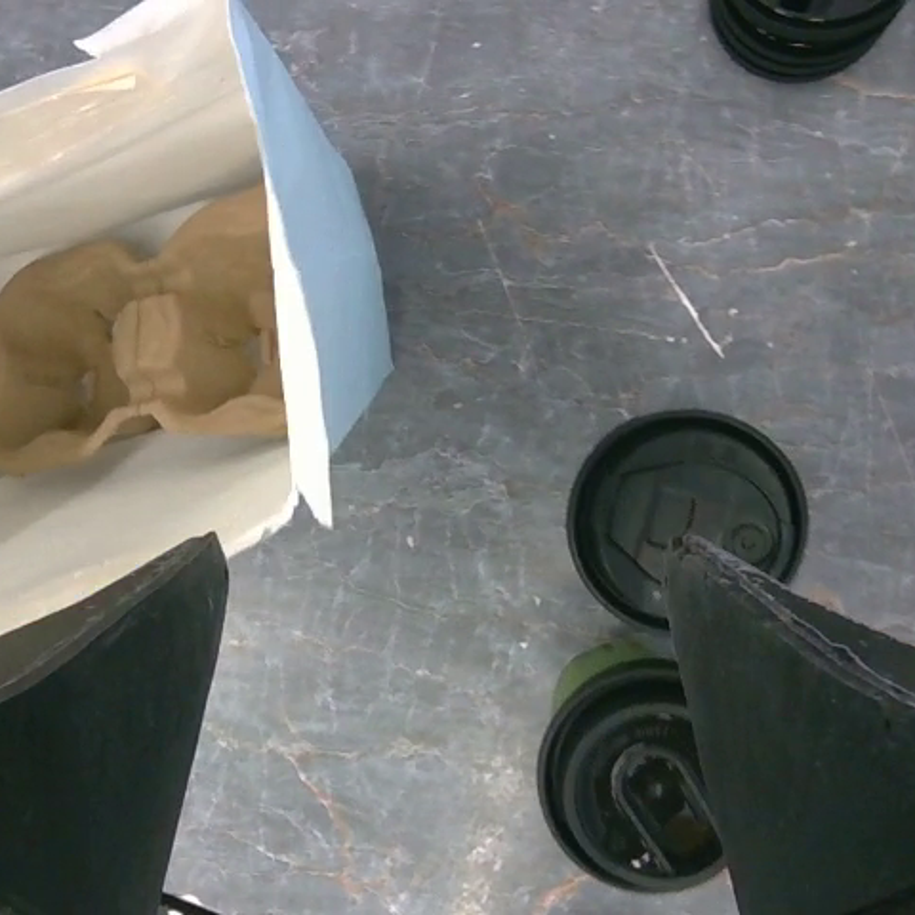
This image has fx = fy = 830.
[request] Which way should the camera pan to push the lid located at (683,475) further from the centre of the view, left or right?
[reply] Left
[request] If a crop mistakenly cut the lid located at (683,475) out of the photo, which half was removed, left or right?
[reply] Right
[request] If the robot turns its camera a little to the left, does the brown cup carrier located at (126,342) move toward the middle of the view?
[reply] Yes
